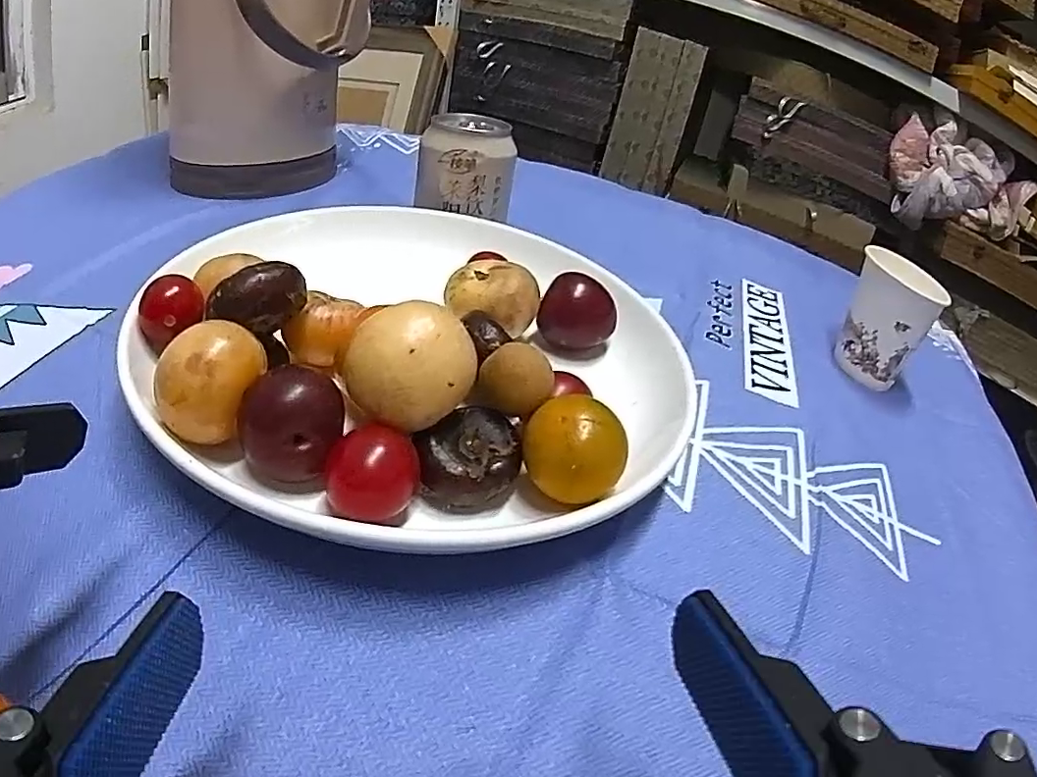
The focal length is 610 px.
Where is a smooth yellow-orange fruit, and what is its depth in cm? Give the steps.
Location: (573, 440)
Edges: (524, 454), (627, 445)
Size in pixels = √((627 - 524)² + (454 - 445)²) = 103 px
True size ≈ 3.6 cm
Distance = focal length × true size / size in pixels = 610 × 3.6 / 103 = 21.3 cm
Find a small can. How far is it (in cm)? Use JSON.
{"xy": [463, 153], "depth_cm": 34.8}
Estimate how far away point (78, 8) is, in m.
0.954
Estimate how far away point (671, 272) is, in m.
0.421
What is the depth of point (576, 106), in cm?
118.9
